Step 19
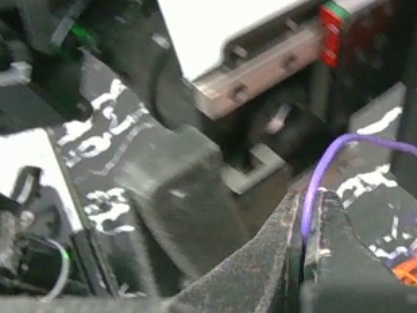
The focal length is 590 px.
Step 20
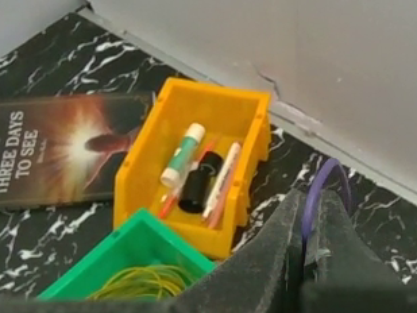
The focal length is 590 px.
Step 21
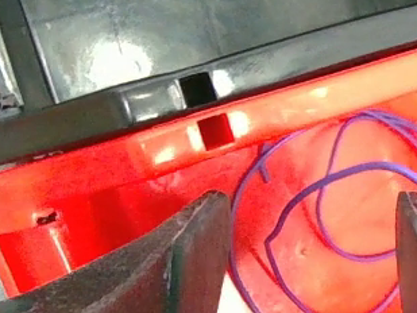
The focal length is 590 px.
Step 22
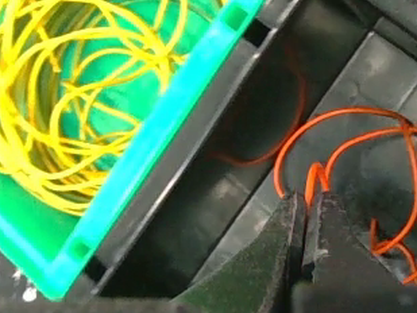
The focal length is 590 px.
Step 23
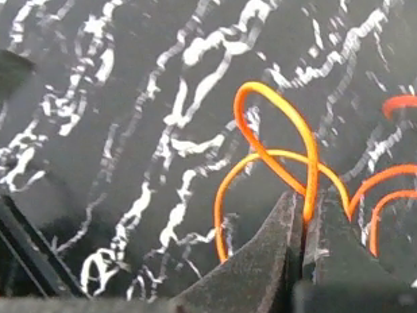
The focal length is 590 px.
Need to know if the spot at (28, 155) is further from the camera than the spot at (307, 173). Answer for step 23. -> Yes.
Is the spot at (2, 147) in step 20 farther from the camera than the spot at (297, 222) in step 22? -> Yes.
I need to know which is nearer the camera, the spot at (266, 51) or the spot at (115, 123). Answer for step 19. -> The spot at (266, 51).
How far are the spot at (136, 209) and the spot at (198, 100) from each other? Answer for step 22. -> 3.9 cm.
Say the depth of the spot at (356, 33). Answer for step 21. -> 13.7 cm.
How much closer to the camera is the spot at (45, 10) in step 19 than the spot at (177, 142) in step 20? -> 49.3 cm.
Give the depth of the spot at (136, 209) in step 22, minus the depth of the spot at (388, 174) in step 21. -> -3.1 cm.
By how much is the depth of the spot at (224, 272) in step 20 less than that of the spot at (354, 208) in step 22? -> 14.1 cm.
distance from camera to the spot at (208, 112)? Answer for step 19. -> 17.0 cm.
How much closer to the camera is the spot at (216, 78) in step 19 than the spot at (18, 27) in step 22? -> 9.2 cm.
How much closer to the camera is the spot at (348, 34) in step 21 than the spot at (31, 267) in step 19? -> 39.9 cm.
